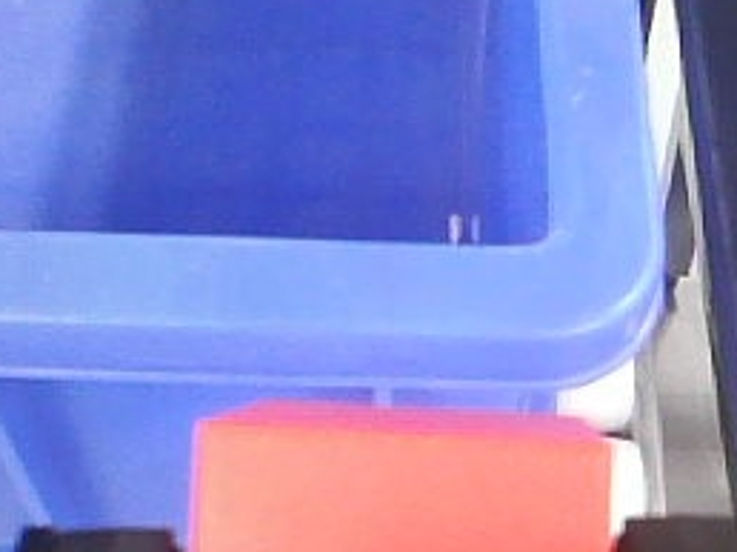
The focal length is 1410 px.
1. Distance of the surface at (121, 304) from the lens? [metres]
0.206
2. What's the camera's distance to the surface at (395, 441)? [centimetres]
10.6
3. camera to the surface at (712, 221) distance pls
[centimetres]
45.6
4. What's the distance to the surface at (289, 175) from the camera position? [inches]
17.2
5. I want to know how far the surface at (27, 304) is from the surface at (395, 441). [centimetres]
11.2
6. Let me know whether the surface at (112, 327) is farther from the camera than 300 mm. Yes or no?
no
